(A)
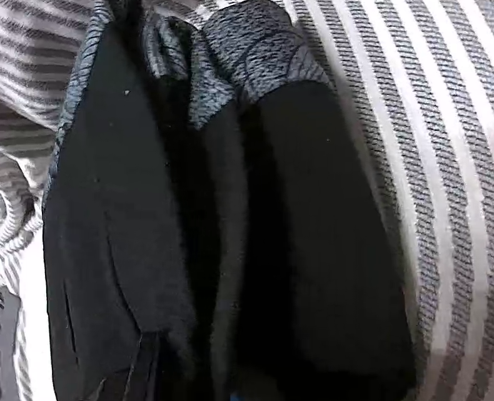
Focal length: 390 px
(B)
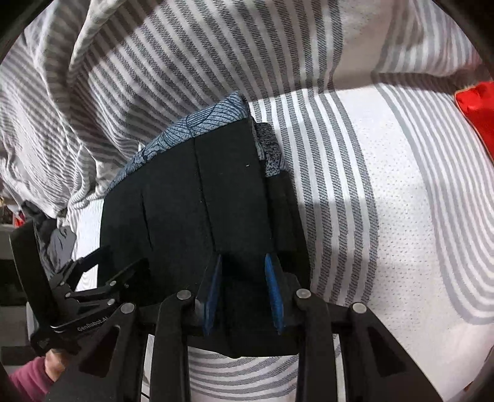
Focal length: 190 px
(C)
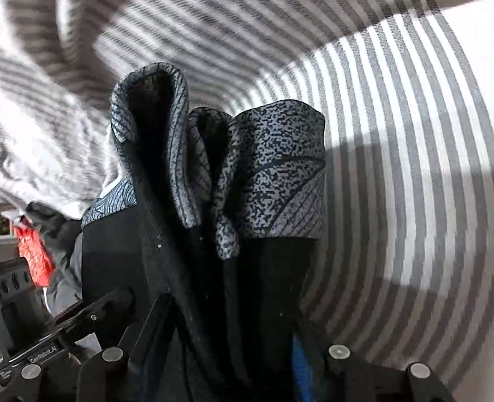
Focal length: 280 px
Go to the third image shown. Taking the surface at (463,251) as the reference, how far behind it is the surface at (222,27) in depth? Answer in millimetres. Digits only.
54
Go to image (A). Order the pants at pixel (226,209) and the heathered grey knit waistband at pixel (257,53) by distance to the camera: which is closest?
pants
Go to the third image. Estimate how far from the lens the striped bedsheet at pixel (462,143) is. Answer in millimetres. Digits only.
136
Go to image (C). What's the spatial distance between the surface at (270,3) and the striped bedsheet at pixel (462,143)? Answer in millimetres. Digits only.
152
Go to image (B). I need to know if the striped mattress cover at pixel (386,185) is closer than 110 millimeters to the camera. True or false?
false
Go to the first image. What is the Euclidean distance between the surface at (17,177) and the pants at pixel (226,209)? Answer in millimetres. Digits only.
328
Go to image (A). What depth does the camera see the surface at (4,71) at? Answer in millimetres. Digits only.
210
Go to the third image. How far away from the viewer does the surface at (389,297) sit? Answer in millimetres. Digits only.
165
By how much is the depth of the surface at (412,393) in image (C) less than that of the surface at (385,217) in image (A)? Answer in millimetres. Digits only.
95
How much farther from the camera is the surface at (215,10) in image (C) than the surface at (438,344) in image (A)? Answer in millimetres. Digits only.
40
